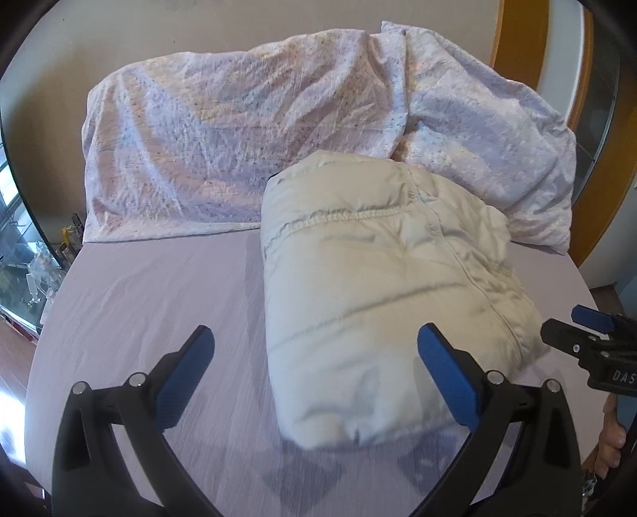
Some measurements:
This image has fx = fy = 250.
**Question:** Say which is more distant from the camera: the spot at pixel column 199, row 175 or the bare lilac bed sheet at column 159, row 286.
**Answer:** the spot at pixel column 199, row 175

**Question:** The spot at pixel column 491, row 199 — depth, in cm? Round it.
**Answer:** approx. 35 centimetres

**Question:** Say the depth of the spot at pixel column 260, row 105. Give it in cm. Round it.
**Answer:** approx. 27 centimetres

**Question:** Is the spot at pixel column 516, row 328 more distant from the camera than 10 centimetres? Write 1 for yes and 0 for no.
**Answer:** 1

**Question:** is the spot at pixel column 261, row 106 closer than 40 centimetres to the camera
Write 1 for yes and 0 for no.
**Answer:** 1

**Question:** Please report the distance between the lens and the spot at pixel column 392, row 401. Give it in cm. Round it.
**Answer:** approx. 12 centimetres

